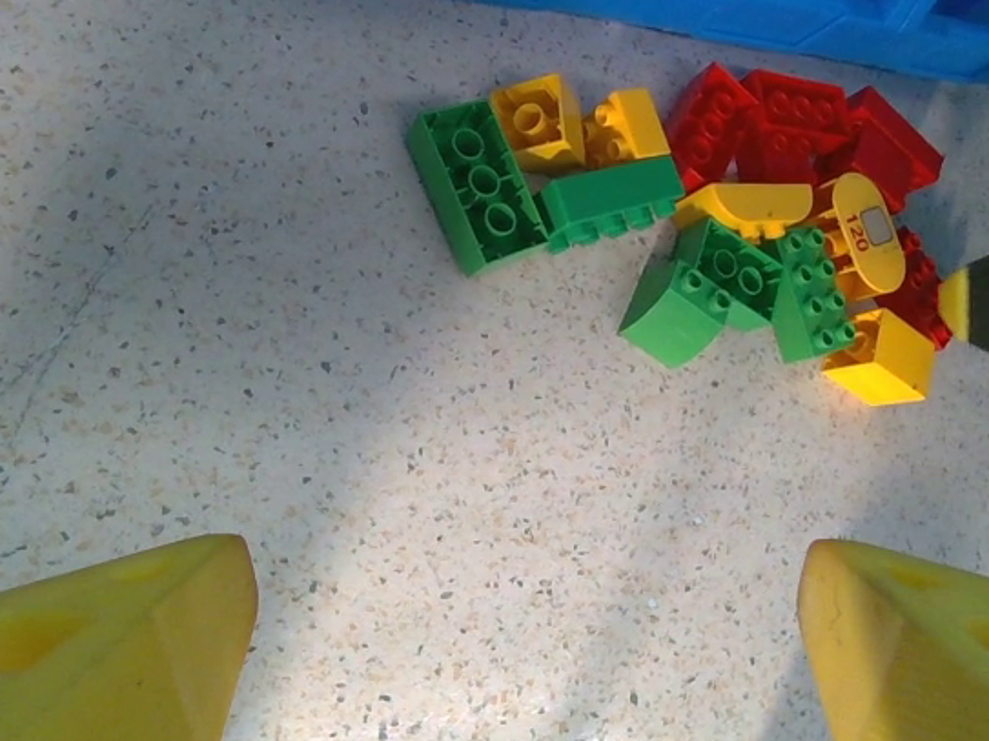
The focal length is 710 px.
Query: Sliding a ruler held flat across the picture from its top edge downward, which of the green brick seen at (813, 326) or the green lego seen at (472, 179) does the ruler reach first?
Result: the green lego
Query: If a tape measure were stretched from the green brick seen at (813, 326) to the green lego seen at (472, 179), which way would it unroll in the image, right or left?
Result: left
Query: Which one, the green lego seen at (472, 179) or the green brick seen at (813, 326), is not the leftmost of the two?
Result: the green brick
